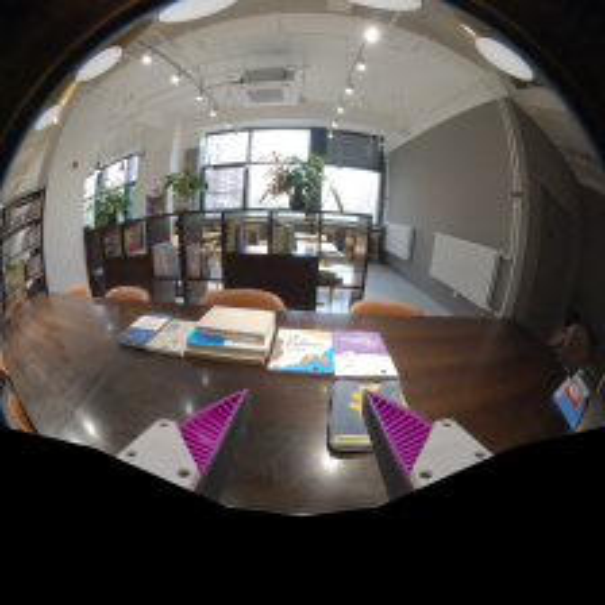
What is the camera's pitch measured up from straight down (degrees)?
68
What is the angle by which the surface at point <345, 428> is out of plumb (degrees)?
83
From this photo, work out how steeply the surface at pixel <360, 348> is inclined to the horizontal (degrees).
1
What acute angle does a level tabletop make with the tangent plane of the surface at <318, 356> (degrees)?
0
